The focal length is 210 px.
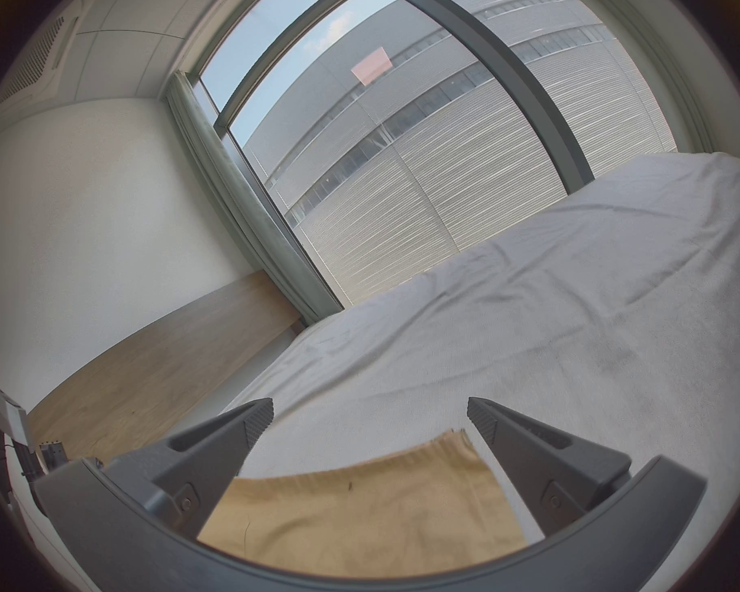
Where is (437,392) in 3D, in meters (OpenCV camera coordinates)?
(0.085, 0.122, 0.243)

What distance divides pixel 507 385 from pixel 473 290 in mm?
282

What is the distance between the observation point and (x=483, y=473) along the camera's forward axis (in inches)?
4.80

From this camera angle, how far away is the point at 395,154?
0.96 m

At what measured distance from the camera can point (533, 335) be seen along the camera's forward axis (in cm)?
21.8

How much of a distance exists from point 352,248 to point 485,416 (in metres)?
1.22

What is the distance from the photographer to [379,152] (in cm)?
97.3

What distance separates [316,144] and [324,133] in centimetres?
7.8

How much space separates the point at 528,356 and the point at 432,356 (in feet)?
0.48

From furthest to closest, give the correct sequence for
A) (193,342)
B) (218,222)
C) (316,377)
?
(218,222)
(193,342)
(316,377)

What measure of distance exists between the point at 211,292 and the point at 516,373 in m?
1.21

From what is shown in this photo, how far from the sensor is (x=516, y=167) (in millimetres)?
778

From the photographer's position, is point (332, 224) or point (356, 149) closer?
point (356, 149)

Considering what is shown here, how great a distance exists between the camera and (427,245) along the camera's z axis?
3.558 feet

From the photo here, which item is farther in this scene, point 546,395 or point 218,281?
point 218,281

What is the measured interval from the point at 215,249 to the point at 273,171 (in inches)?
25.24

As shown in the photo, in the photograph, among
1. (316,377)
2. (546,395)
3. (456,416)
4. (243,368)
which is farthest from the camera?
(243,368)

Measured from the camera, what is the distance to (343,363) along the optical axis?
49.4 cm

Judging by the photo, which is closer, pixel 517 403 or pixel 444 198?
pixel 517 403

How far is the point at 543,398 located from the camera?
14.6 centimetres

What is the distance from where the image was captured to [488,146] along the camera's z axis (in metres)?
0.79

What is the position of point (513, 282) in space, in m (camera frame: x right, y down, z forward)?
(0.275, -0.027, 0.355)

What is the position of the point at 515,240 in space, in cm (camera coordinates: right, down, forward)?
(42.1, -15.9, 52.1)
